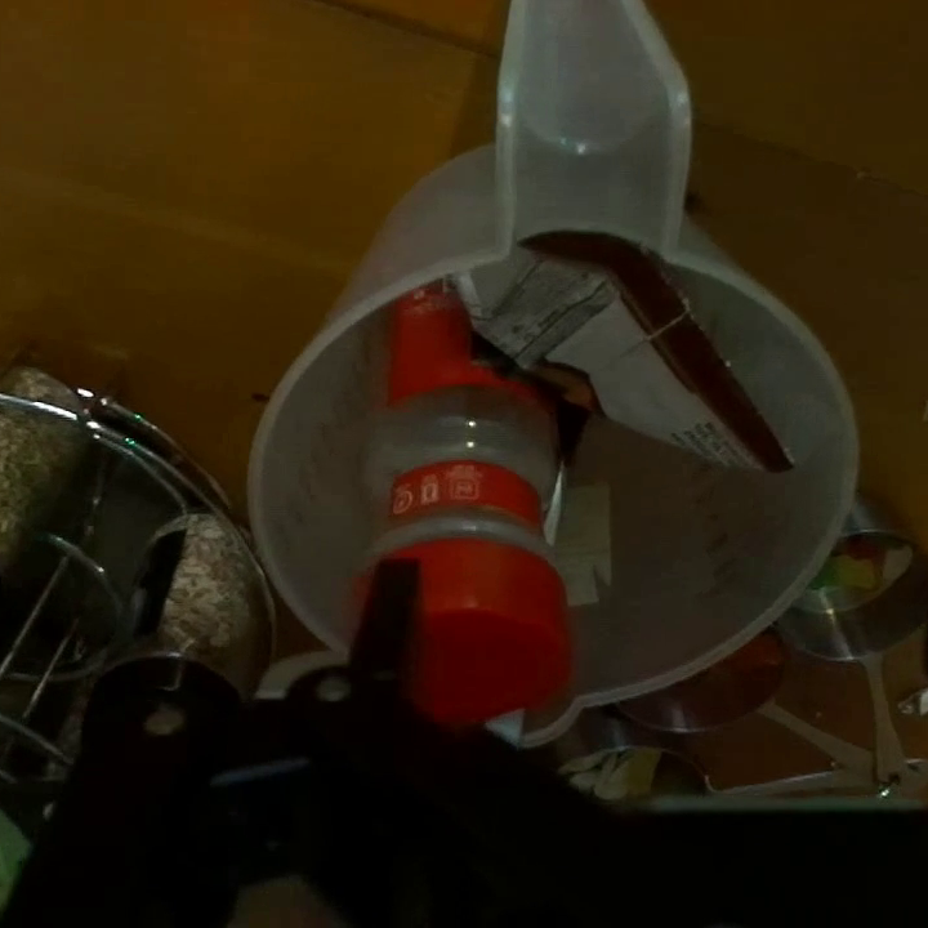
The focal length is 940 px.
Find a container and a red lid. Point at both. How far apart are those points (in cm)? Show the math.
Container: at (722, 532), depth ≈ 26.3 cm
Red lid: at (493, 636), depth ≈ 20.6 cm
Gap in the image plane ≈ 6.6 cm
Depth gap = 26.3 - 20.6 = 5.7 cm
Distance = √(gap in the image plane² + depth gap²) = √(6.6² + 5.7²) = 8.7 cm
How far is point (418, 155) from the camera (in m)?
0.29
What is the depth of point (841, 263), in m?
0.31
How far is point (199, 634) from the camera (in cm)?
29.3
